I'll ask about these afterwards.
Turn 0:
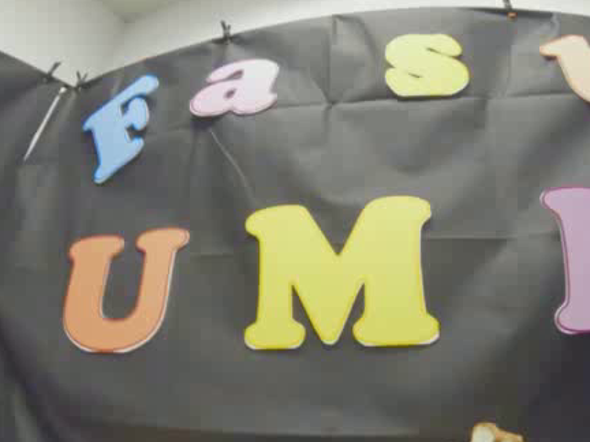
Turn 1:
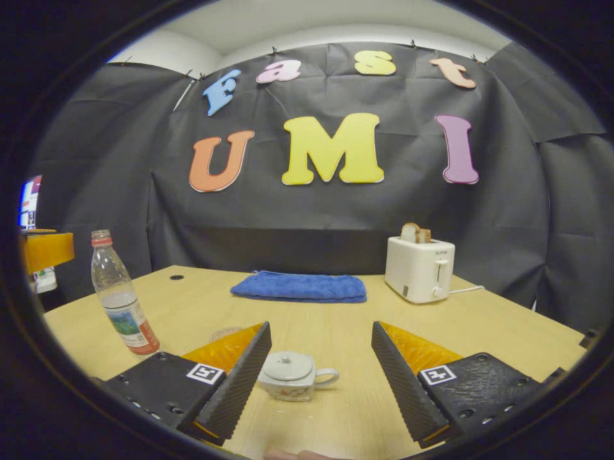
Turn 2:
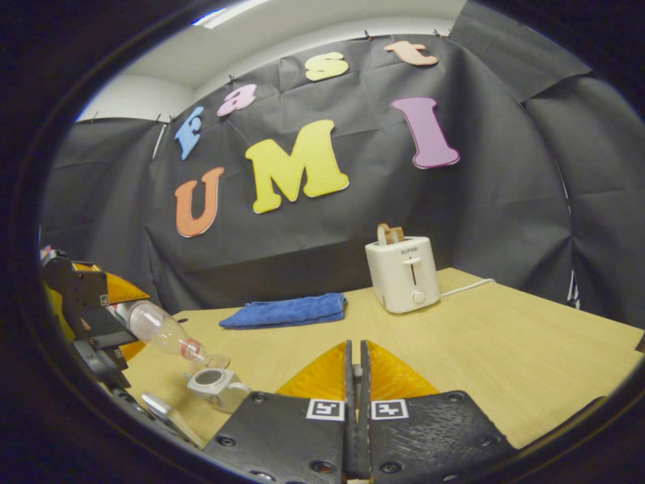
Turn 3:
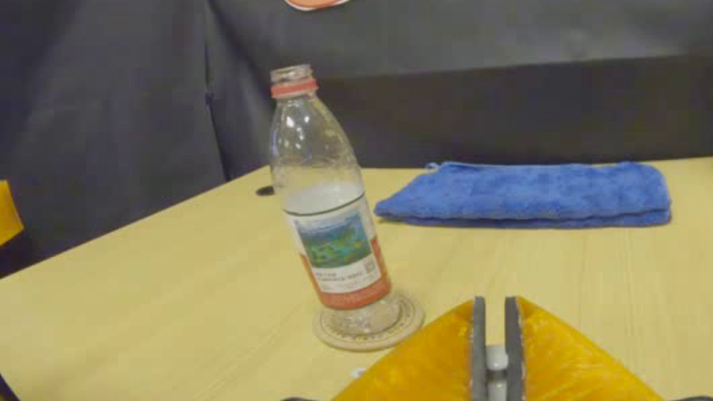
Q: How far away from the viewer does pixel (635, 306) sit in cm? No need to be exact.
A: 26
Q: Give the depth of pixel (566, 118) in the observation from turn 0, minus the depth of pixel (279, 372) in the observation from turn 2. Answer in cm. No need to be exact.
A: 56
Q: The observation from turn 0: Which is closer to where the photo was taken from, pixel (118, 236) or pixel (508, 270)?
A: pixel (508, 270)
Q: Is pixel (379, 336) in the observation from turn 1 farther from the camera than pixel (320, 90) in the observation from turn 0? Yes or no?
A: no
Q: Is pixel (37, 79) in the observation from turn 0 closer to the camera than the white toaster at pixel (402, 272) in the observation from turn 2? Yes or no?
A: no
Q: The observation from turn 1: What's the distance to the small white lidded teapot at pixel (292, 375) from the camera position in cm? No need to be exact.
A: 14
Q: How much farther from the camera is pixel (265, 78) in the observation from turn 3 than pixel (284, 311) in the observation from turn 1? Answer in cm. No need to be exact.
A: 54
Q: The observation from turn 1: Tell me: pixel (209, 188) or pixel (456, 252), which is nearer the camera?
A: pixel (456, 252)
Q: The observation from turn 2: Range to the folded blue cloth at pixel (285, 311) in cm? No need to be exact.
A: 52
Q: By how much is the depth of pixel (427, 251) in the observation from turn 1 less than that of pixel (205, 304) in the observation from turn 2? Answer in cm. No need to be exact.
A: 43
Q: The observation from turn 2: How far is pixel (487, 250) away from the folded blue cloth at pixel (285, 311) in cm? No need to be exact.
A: 63
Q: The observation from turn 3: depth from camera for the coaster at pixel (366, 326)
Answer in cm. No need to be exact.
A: 31
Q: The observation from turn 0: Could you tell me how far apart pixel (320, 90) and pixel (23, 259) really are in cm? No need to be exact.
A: 91
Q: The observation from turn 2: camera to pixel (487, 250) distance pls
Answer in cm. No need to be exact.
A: 52
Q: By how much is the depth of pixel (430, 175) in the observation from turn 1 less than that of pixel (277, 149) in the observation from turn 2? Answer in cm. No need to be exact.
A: 16
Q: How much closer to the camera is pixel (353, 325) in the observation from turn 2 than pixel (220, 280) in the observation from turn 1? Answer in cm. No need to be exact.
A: 22
